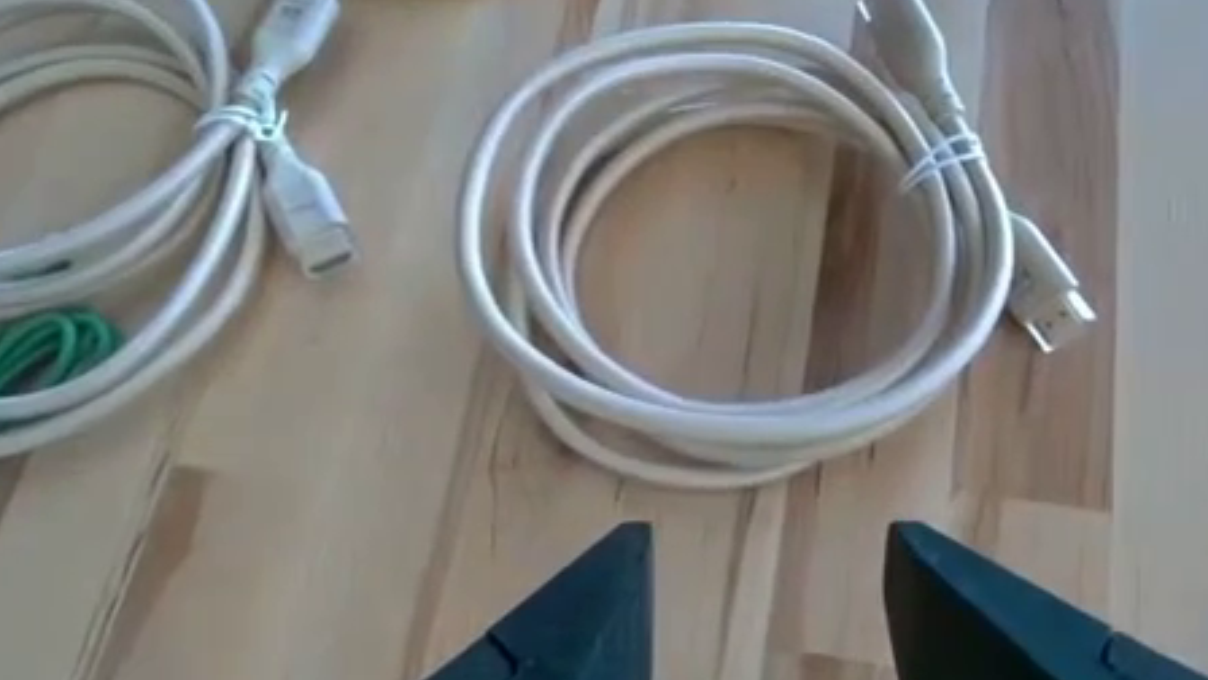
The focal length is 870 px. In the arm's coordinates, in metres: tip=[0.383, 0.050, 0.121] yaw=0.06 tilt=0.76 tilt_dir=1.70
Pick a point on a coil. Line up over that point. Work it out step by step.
Coil: pixel (737, 241)
Going straight down, the gripper lands at: (774, 668)
Error right in the picture ~ -0.007 m
Error up in the picture ~ 0.129 m
Picture right, in the arm's axes = (cos(yaw), sin(yaw)) = (cos(0.06), sin(0.06)) = (0.998, 0.060)
Picture up, in the arm's axes = (-sin(yaw), cos(yaw)) = (-0.060, 0.998)
Move = error right * picture right + error up * picture up = -0.007 * (0.998, 0.060) + 0.129 * (-0.060, 0.998) = (-0.015, 0.128) m
Goal = tip + move = (0.383, 0.050) + (-0.015, 0.128) = (0.368, 0.178) m
Length of the move = sqrt((-0.015)**2 + 0.128**2) = 0.129 m
Lined up before moving (within 0.02 m)? 0.129 >= 0.02, so no
